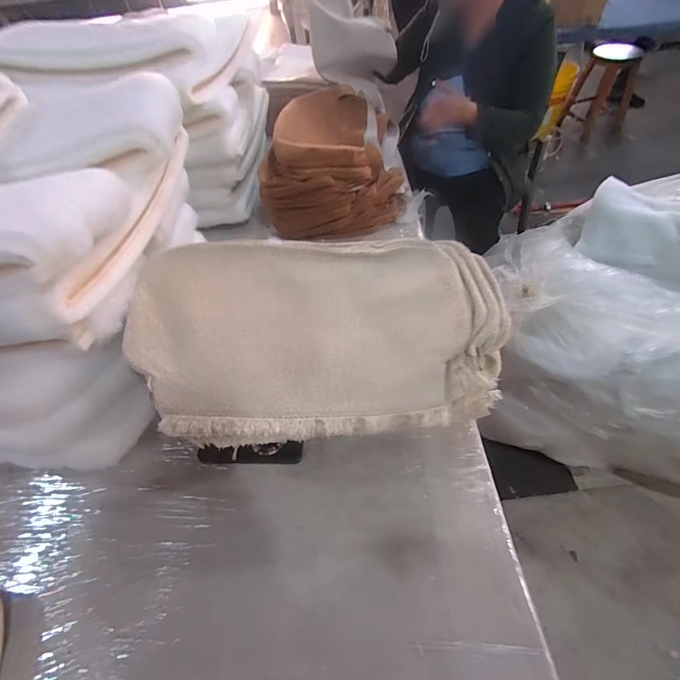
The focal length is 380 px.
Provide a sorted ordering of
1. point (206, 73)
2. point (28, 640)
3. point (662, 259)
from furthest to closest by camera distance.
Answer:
point (662, 259) → point (206, 73) → point (28, 640)

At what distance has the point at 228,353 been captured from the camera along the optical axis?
497 millimetres

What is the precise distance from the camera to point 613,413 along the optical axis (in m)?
0.946

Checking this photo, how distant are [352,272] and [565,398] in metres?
0.762

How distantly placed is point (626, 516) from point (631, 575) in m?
0.160

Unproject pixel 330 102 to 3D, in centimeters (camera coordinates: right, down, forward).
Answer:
(-2.5, -62.3, 99.9)

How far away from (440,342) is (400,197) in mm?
594

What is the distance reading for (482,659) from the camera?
1.403 ft

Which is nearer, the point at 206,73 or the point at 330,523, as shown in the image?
the point at 330,523

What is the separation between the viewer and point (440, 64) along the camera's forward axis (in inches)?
50.97

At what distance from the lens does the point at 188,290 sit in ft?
1.761

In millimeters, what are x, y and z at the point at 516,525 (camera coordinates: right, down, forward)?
(530, 557, 1144)

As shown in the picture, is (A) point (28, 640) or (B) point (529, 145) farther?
(B) point (529, 145)

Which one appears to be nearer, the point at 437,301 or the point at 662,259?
the point at 437,301

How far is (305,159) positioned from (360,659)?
2.730 feet

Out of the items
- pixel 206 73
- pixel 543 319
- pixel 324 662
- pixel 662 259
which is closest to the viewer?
pixel 324 662

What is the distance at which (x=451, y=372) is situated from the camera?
0.473 metres

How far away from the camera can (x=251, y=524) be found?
0.510 metres

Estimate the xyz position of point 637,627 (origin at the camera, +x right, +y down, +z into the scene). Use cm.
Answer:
(77.3, 74.7, 98.8)

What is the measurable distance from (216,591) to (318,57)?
4.330ft

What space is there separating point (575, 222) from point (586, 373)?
719 mm

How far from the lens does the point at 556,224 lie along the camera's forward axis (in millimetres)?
1394

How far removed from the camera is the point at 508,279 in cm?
110.4
